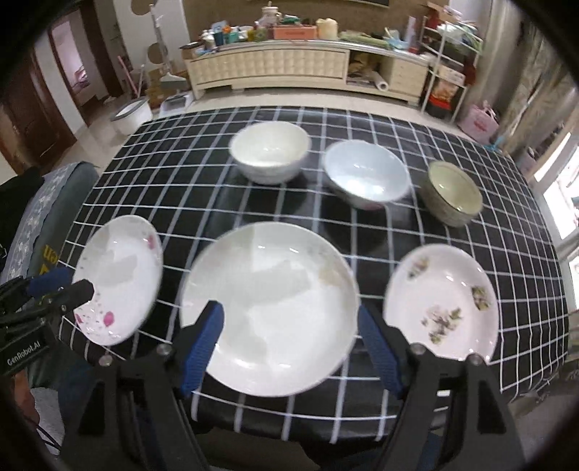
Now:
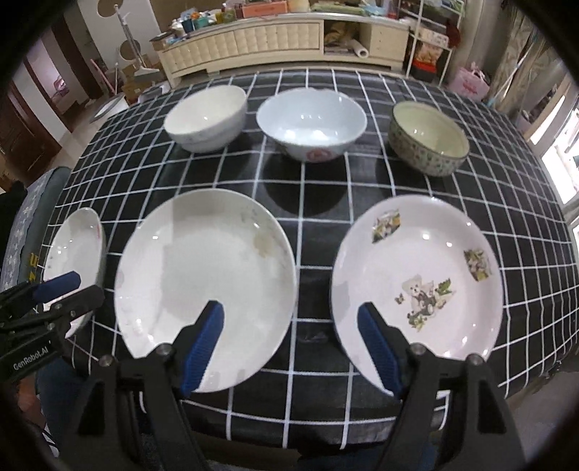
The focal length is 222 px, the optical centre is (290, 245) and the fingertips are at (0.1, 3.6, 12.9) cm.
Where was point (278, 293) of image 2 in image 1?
[341, 316]
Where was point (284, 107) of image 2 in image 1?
[345, 157]
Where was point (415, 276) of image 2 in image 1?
[435, 304]
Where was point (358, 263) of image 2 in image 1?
[398, 295]
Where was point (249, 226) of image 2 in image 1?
[316, 260]
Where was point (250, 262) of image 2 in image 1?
[315, 289]
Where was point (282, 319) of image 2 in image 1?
[344, 337]
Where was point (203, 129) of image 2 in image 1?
[276, 165]
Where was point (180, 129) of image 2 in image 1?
[250, 160]
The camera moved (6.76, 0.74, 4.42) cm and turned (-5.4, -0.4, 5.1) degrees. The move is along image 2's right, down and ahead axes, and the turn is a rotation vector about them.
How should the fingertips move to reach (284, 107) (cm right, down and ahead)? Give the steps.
In image 1: (345, 157)
Lens distortion: too large to triangulate
Depth ≈ 22.7 cm
Right of the camera ≈ -0.7 cm
Down from the camera ≈ -16.4 cm
Offset = (right, down, depth) − fingertips = (-0.7, -16.4, 22.7) − (0.1, 3.6, 12.9) = (-0.8, -20.0, 9.8) cm
Would the fingertips close on that exact spot? no
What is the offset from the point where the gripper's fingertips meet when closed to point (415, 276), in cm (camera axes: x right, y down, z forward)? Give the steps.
In image 1: (435, 304)
Lens distortion: too large to triangulate
Depth ≈ 17.8 cm
Right of the camera ≈ 11.5 cm
Down from the camera ≈ 2.8 cm
Offset = (right, down, depth) − fingertips = (11.5, 2.8, 17.8) − (0.1, 3.6, 12.9) = (11.4, -0.8, 4.9) cm
Would the fingertips close on that exact spot? no
